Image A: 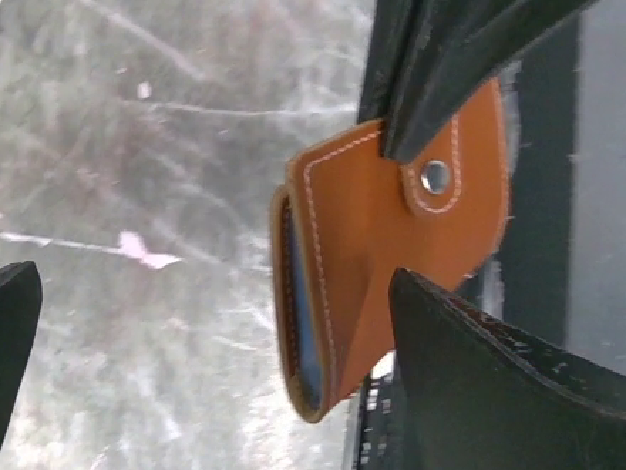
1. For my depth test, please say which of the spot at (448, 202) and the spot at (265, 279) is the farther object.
The spot at (265, 279)
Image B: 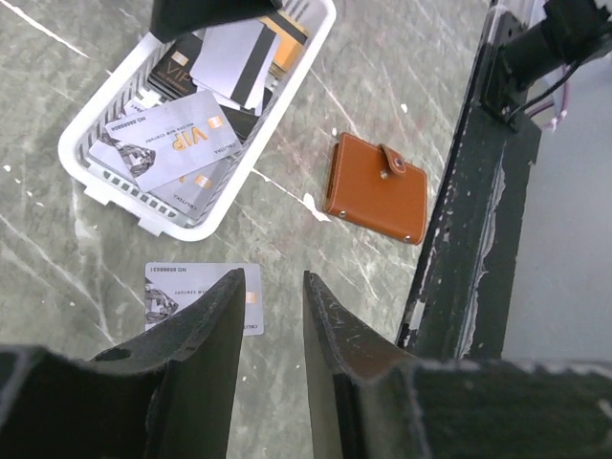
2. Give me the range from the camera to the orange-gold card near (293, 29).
0.379 meters
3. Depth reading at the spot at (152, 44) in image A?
0.313 meters
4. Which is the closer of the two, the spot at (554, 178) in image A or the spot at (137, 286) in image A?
The spot at (137, 286) in image A
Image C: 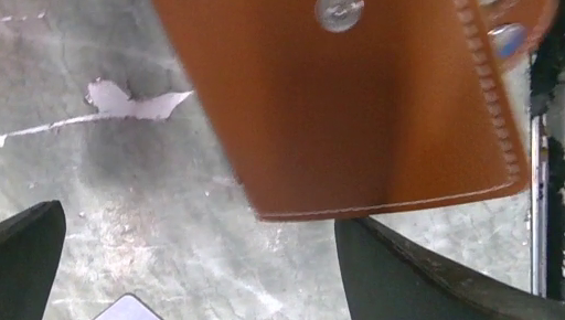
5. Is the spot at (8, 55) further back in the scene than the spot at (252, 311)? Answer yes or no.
No
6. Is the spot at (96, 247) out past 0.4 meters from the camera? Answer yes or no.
No
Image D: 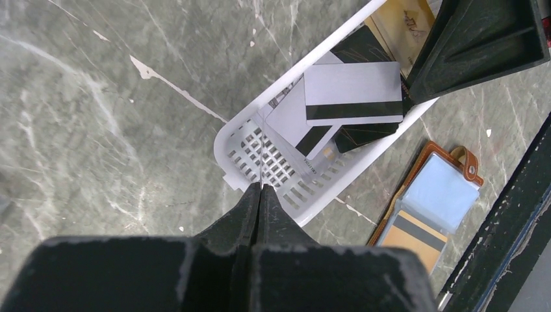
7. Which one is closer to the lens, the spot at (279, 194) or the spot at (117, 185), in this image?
The spot at (117, 185)
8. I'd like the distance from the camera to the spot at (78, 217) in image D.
0.223 meters
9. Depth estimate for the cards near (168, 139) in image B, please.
0.295 meters
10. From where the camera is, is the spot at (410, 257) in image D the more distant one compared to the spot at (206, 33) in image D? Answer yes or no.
No
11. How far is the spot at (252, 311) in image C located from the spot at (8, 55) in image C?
0.124 meters
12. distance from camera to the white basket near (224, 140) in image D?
0.208 meters
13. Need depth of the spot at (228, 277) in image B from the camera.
0.134 meters
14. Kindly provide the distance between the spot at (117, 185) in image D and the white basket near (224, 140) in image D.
0.100 meters
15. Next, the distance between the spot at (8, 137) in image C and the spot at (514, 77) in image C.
0.163 meters
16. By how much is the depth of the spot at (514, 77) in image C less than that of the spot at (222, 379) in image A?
0.160 meters
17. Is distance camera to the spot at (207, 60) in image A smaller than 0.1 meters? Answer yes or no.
No
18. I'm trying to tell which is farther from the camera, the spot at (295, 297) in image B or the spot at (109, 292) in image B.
The spot at (295, 297) in image B
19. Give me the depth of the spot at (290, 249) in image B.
0.340 meters
